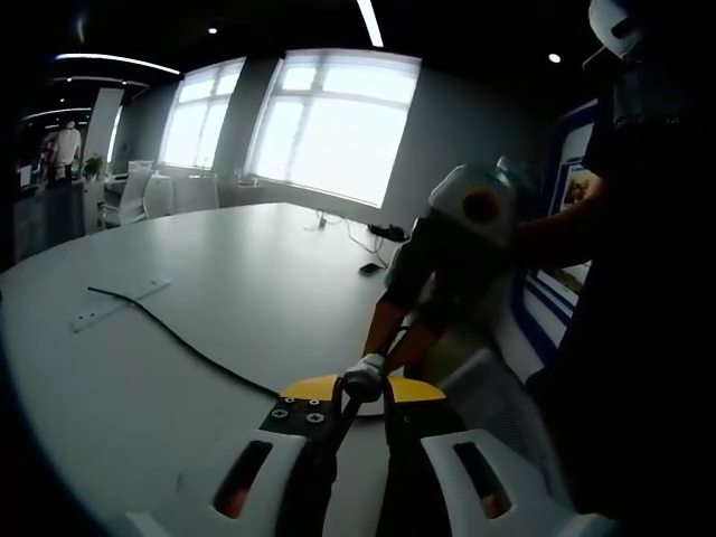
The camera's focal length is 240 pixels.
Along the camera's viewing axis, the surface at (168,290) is 42.3 centimeters out.
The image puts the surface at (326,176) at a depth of 244.4 centimeters.
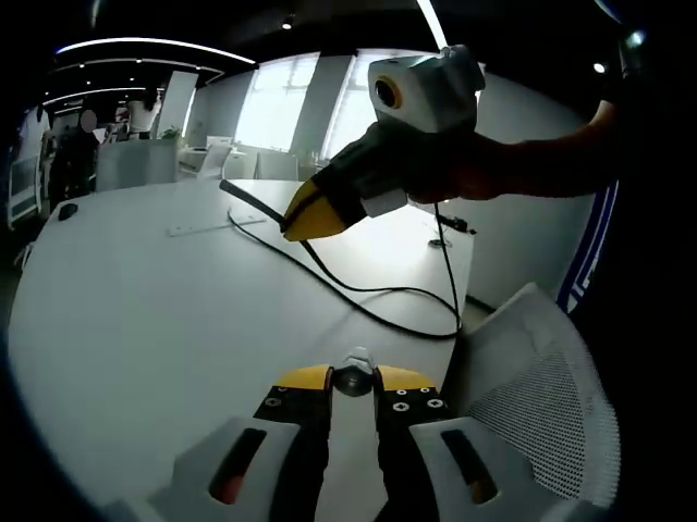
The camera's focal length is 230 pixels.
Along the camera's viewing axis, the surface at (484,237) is 213.9 centimeters out.
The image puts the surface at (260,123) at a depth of 354.8 centimeters.
